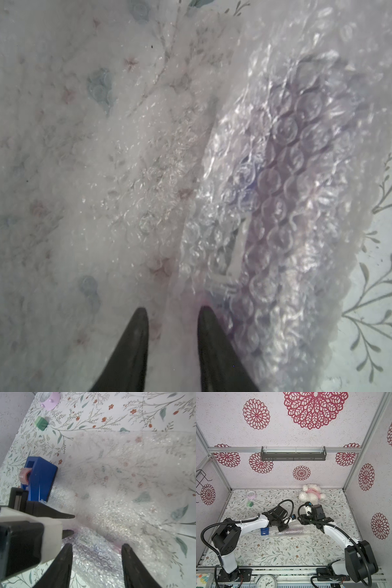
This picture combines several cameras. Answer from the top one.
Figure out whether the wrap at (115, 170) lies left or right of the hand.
The wrap at (115, 170)? left.

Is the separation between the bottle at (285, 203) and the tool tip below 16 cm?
Yep

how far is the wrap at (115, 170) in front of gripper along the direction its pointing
Roughly 7.0 cm.

